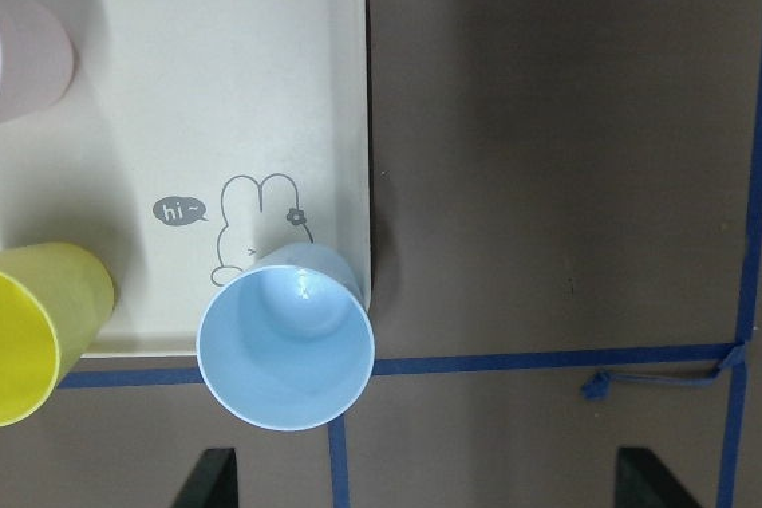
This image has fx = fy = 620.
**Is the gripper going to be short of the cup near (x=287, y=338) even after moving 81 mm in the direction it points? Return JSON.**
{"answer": true}

